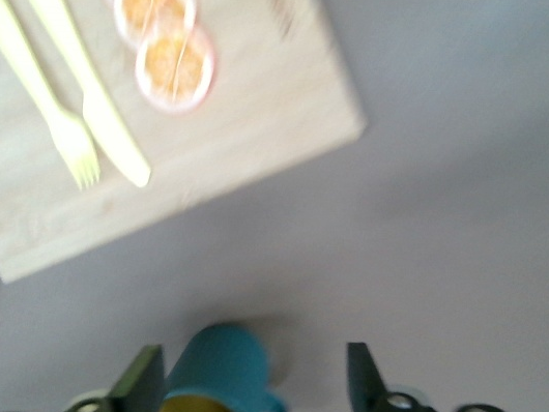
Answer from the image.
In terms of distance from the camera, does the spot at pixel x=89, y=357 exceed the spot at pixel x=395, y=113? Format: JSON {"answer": true}
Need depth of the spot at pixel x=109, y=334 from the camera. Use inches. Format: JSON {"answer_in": 14}
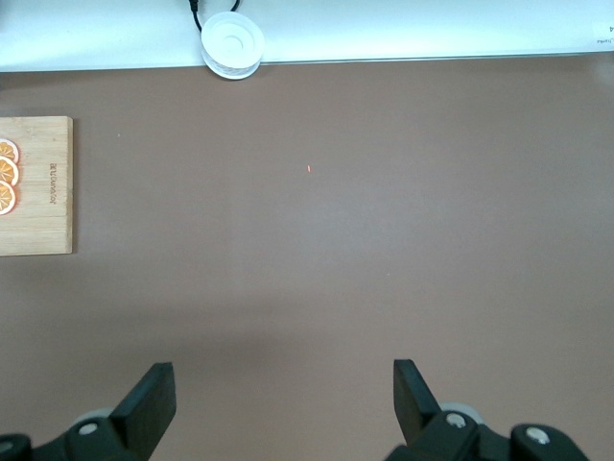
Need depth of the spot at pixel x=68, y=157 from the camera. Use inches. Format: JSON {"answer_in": 25}
